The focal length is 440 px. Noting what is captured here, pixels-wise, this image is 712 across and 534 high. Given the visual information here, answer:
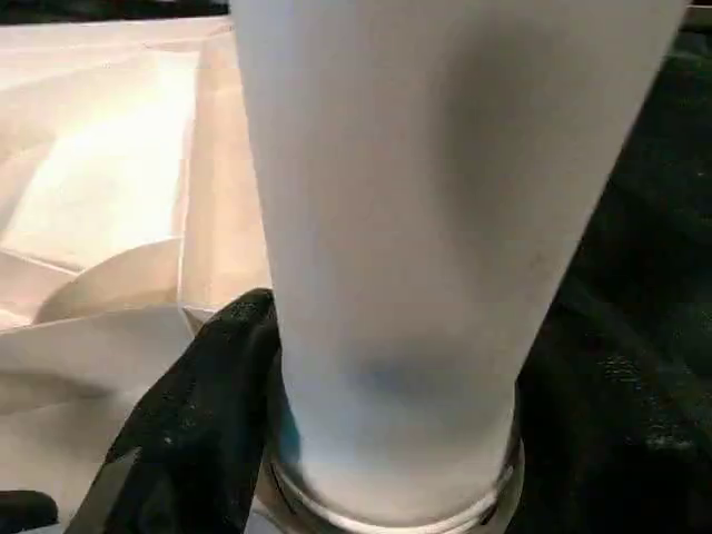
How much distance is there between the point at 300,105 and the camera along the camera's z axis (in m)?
0.043

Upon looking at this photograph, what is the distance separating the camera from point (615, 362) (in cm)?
6.9

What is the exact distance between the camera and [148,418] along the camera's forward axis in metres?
0.065

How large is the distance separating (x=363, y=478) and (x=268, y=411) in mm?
22

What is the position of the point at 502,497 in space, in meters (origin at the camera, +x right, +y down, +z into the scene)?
(0.027, 0.043, 0.082)

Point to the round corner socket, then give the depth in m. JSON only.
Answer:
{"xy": [389, 505], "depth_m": 0.079}

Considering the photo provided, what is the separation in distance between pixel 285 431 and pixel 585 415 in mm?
51

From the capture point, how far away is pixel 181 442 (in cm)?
6.3

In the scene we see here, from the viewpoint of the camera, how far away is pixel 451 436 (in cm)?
7.0

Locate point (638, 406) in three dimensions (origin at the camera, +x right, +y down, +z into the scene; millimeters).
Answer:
(40, 20, 62)

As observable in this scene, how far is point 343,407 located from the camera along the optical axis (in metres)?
0.068

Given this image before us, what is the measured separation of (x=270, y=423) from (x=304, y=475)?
0.45 inches

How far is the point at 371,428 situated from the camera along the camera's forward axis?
0.069m

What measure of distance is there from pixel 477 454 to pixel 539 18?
66 mm

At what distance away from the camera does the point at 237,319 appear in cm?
8.5

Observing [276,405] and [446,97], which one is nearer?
[446,97]
